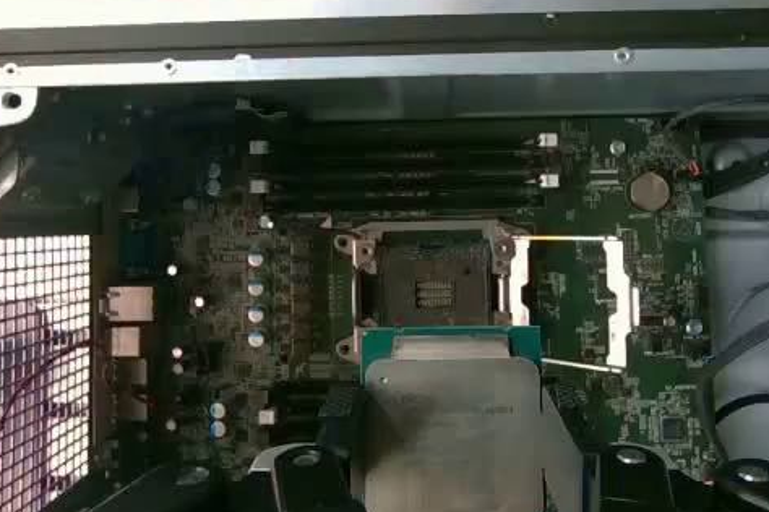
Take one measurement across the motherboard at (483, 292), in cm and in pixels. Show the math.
Actual size ~ 28.1 cm
Edges: (155, 291), (705, 293)
Size in the image = sqrt((705 - 155)**2 + (293 - 291)**2) = 550 px
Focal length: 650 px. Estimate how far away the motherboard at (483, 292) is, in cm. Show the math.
Distance = focal length * actual size / size in the image = 650 * 28.1 / 550 = 33.2 cm
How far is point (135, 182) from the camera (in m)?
0.33
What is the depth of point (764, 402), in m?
0.33
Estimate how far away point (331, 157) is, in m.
0.34
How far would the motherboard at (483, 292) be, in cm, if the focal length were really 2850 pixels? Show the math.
Distance = focal length * actual size / size in the image = 2850 * 28.1 / 550 = 145.6 cm
